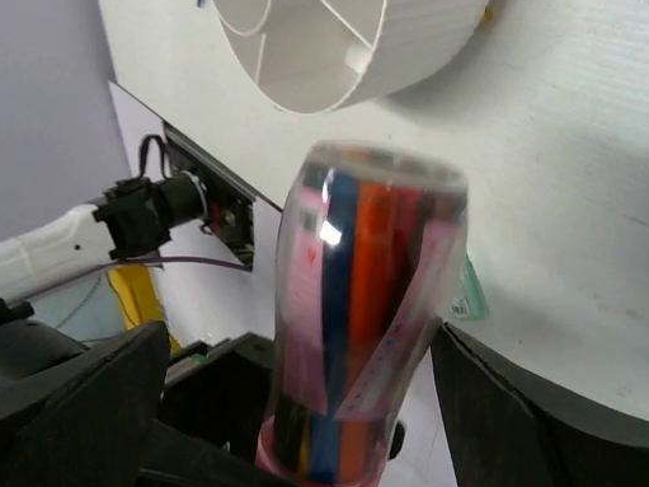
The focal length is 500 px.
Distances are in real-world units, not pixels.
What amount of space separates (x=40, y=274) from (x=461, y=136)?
0.44m

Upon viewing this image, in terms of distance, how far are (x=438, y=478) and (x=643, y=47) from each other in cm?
40.8

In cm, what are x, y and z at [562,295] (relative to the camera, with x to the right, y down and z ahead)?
(14.2, 3.1, 29.6)

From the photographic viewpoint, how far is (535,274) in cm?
30.6

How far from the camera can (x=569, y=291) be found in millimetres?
291

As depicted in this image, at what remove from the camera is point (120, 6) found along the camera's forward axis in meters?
0.67

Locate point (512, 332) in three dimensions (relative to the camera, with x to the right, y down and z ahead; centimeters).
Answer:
(12.8, 6.1, 33.7)

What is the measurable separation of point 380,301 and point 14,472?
0.251 ft

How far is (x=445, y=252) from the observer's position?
114 mm

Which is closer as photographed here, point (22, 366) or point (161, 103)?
point (22, 366)

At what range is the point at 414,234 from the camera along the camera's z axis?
0.362 feet

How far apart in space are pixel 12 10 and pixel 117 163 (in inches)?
10.71

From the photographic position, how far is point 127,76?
2.460 feet

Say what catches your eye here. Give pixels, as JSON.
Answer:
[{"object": "clear tube", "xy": [366, 305]}]

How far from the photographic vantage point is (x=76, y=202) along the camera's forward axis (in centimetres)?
87.6

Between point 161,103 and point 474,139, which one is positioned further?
point 161,103

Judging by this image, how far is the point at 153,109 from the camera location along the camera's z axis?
717 millimetres

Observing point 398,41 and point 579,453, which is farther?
point 398,41
